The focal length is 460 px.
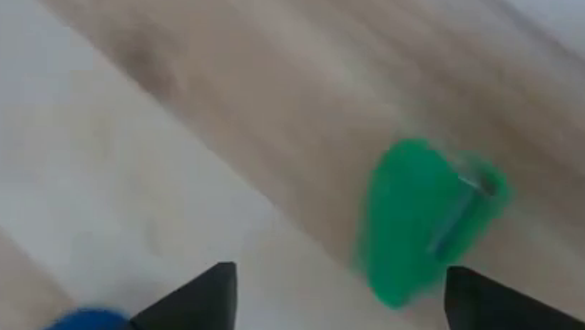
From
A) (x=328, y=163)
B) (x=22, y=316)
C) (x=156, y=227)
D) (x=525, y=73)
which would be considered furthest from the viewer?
(x=22, y=316)

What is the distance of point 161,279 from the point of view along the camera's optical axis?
0.520ft

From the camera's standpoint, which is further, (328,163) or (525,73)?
(328,163)

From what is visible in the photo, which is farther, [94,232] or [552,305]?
[94,232]

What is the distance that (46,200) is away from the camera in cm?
17.2

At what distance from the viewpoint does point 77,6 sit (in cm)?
15.0

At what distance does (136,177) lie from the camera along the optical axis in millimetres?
154

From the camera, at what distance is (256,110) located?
13.4 centimetres

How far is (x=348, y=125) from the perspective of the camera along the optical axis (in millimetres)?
124

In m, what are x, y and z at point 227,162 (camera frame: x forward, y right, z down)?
(0.140, -0.019, -0.001)

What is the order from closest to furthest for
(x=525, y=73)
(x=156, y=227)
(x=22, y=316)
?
(x=525, y=73)
(x=156, y=227)
(x=22, y=316)

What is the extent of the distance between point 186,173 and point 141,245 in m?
0.033

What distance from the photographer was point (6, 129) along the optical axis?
17.3 centimetres

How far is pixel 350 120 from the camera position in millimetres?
124

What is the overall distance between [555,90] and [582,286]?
1.87 inches

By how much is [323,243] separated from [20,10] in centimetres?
12.6

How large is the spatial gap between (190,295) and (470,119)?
0.250 ft

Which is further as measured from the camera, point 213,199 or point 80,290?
point 80,290

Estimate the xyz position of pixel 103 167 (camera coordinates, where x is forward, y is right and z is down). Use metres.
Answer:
(0.159, -0.064, 0.001)

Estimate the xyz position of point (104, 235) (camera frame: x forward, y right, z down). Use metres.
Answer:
(0.164, -0.067, 0.025)

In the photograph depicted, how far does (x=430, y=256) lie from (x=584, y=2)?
0.065 metres

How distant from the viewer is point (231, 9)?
0.430ft

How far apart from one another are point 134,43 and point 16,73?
5.3 centimetres
